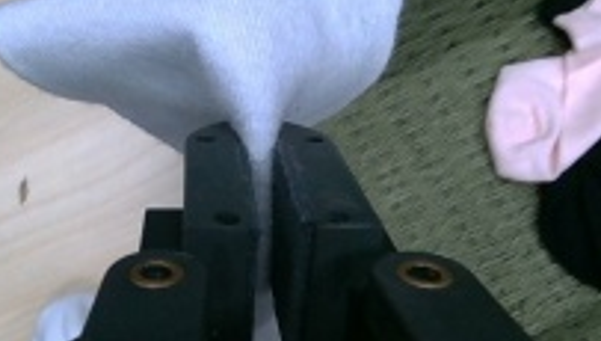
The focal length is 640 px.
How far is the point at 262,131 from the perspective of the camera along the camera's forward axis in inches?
4.65

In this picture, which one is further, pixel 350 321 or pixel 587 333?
pixel 587 333

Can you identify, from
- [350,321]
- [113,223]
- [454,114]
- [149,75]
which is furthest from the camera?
[454,114]

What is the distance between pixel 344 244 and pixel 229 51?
46 mm

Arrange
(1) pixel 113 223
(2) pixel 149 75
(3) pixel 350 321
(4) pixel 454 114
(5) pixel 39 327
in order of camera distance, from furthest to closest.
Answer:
(4) pixel 454 114 > (1) pixel 113 223 > (5) pixel 39 327 > (2) pixel 149 75 > (3) pixel 350 321

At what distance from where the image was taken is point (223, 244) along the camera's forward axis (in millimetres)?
84

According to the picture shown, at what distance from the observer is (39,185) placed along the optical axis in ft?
1.257

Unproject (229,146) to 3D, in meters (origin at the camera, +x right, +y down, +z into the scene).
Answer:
(-0.013, -0.004, 0.112)

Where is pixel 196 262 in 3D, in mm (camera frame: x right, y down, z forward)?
(-13, 11, 77)

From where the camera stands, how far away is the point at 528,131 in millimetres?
399

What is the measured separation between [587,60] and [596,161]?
60 millimetres

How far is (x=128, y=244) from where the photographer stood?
37.9 centimetres

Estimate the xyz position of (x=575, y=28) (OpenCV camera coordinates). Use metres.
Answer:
(0.157, -0.082, 0.398)

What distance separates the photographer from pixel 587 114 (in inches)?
15.60

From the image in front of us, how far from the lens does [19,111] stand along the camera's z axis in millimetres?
392

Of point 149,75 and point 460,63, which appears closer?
point 149,75

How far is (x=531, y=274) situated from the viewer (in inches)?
15.30

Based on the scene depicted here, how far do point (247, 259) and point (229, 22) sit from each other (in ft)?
0.160

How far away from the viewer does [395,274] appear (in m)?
0.078

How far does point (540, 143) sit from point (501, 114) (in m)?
0.027

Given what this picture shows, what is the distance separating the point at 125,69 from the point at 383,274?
7.6 cm

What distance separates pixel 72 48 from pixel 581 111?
0.343 meters
